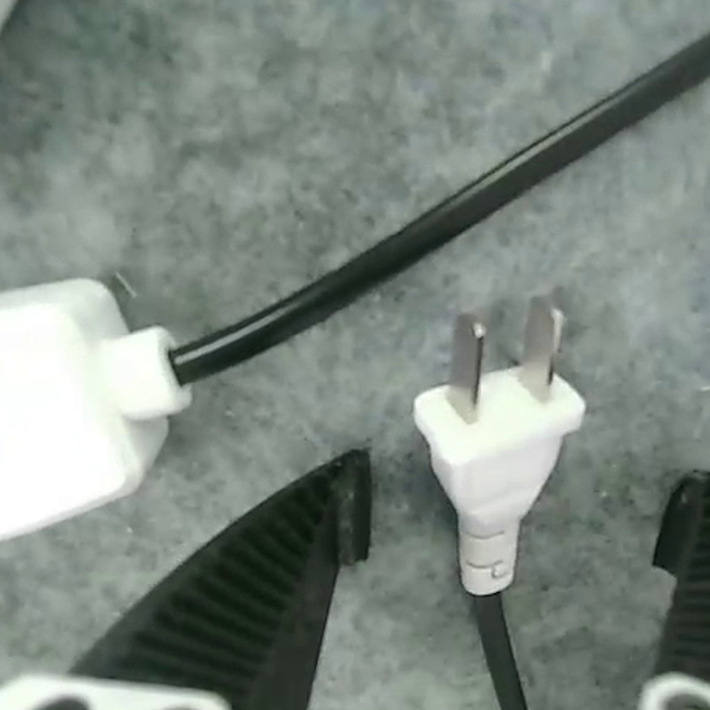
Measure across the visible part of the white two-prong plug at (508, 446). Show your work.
Actual size ≈ 2.3 cm
Edge pixels: (432, 467), (577, 429)
Apparent size = √((577 - 432)² + (467 - 429)²) = 150 px
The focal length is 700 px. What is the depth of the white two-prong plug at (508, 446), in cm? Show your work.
Depth = focal length · actual size / apparent size = 700 · 2.3 / 150 = 10.7 cm
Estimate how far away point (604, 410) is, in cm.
11.8
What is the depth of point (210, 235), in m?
0.103
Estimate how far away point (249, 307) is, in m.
0.107
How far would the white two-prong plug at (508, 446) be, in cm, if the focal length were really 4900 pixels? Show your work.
Depth = focal length · actual size / apparent size = 4900 · 2.3 / 150 = 75.1 cm
